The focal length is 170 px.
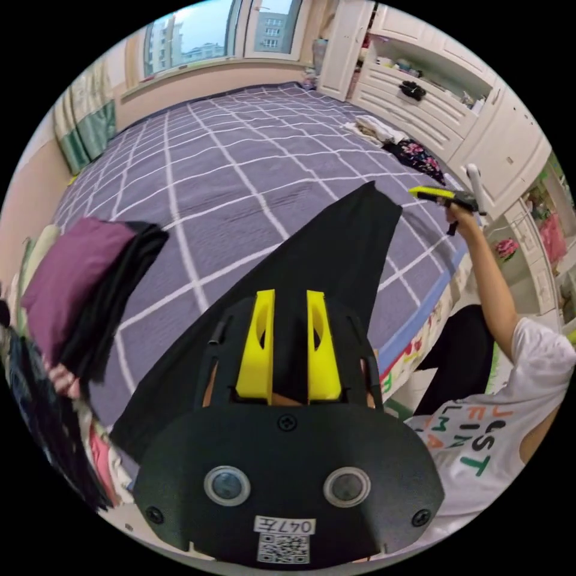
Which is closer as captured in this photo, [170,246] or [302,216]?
[170,246]

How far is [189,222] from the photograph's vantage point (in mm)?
283

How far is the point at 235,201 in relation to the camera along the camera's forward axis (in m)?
0.318

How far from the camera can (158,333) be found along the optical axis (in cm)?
20.7

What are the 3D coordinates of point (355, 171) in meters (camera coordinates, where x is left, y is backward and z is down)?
(-0.215, -0.443, -0.391)

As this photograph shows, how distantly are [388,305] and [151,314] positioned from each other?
0.411m

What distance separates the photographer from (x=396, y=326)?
268mm

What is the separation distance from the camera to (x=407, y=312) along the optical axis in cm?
28.3

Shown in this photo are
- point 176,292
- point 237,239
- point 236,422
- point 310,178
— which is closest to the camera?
point 236,422

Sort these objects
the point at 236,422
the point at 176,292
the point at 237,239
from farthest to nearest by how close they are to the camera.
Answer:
the point at 237,239 → the point at 176,292 → the point at 236,422

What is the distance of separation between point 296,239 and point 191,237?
7.72 inches

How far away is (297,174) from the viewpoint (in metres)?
0.384

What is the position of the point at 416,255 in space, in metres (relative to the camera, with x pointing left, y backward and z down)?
(-0.320, -0.350, -0.091)

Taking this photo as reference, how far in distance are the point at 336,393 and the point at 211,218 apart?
0.346 metres

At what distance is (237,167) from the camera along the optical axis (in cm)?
36.5

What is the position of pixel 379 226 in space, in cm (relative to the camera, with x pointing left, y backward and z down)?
(-21.8, -35.7, -15.7)

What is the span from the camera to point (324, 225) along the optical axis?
0.322 m

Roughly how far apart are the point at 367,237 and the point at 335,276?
0.136m

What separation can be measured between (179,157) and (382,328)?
2.349 ft

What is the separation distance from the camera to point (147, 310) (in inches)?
8.48

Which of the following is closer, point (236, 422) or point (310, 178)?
point (236, 422)

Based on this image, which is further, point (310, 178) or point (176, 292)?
point (310, 178)

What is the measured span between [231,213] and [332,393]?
13.47 inches
